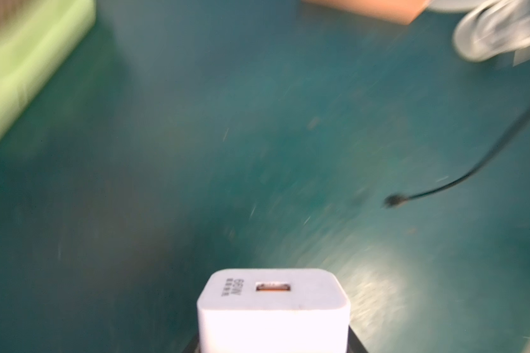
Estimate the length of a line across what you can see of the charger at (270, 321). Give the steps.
Physical size ≈ 4.5 cm
Edges: (198, 321), (349, 321)
Size in pixels = 349 − 198 = 151 px
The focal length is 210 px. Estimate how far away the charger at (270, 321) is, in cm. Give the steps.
Distance = focal length × physical size / size in pixels = 210 × 4.5 / 151 = 6.3 cm
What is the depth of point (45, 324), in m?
0.16
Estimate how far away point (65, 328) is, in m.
0.16
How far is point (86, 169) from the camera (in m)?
0.19
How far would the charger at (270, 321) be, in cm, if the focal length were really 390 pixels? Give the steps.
Distance = focal length × physical size / size in pixels = 390 × 4.5 / 151 = 11.6 cm
